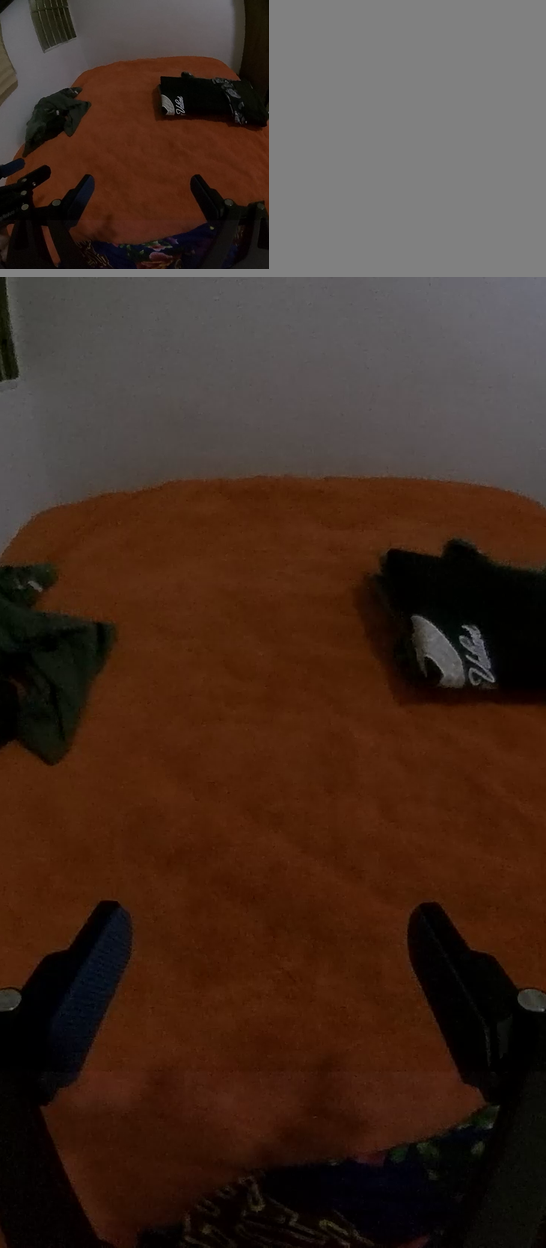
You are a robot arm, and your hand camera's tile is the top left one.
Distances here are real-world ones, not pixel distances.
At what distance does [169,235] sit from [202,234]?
0.095 meters

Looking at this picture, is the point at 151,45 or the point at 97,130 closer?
the point at 97,130

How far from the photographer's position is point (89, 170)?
0.463m

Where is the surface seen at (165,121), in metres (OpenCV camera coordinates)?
(0.136, -0.056, 0.543)

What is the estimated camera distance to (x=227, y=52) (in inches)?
37.91

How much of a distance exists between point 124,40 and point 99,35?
0.291 meters

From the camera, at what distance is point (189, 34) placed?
936 millimetres

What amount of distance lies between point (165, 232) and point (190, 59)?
1.329 metres

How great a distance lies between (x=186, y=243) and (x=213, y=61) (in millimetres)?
1435

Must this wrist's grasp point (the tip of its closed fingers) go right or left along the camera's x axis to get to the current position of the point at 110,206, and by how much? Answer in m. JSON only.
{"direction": "left", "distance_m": 0.093}

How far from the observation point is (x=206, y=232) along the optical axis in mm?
224

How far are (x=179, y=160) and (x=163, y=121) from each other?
0.204m

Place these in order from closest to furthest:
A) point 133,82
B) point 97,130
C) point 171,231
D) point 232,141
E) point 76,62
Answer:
point 171,231, point 232,141, point 97,130, point 133,82, point 76,62

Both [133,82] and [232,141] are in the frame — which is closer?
[232,141]

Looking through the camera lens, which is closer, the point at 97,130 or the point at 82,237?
the point at 82,237

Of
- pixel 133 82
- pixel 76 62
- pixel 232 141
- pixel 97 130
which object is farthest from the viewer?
pixel 76 62

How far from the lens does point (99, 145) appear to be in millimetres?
533

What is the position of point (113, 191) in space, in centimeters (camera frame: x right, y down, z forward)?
(-7.2, 18.9, 39.3)

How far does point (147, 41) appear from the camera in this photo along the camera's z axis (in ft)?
3.516

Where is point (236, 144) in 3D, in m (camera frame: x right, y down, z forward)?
(0.412, 0.036, 0.393)

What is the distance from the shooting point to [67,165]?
49.5cm

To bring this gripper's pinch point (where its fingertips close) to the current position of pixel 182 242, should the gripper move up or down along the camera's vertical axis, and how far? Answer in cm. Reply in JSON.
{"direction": "down", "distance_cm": 23.7}

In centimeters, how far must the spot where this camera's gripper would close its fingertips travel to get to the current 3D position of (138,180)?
29.8

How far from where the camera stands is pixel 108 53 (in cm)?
119.8

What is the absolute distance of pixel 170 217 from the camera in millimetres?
303

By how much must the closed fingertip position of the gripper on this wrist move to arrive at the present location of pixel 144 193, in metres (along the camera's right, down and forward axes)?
(0.019, 0.144, 0.243)

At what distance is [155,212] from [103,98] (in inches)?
27.30
